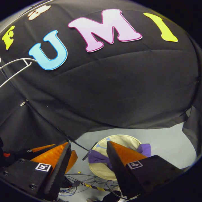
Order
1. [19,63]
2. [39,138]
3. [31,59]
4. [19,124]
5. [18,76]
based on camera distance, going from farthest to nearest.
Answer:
1. [39,138]
2. [19,124]
3. [18,76]
4. [19,63]
5. [31,59]

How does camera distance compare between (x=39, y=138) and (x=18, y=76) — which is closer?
(x=18, y=76)

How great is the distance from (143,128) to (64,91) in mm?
908

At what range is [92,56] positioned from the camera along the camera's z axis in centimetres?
44.0

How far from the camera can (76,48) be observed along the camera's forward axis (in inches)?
16.14

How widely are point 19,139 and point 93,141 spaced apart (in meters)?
1.029

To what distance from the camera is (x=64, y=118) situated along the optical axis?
98.8 cm

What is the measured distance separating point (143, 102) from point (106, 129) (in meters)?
0.641

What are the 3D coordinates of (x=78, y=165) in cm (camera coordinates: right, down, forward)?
(-22.6, 86.1, 78.2)

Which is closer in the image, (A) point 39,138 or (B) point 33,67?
(B) point 33,67

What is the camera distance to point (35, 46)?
1.245ft

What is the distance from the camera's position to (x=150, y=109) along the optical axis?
0.663 meters

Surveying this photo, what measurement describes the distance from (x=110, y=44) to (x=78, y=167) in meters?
1.297

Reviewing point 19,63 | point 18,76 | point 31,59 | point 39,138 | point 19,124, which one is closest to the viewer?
point 31,59

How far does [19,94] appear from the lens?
659 mm

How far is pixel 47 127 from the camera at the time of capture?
0.921 metres

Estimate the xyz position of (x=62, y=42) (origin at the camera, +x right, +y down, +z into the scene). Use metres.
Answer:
(-0.199, -0.389, 0.383)

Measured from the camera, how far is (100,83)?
0.565 meters

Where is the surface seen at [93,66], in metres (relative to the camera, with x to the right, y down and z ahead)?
(-0.035, -0.228, 0.485)

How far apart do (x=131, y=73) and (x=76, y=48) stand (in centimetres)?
35.3

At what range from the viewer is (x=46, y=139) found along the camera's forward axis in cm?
94.0

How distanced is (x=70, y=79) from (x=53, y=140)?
1017 millimetres
